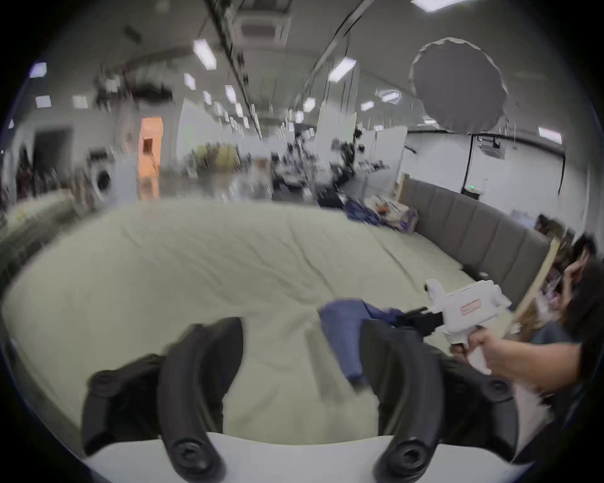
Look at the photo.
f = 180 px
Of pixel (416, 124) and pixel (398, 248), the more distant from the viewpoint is pixel (416, 124).
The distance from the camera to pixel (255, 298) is 35 cm.
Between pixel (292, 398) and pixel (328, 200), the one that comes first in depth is pixel (292, 398).
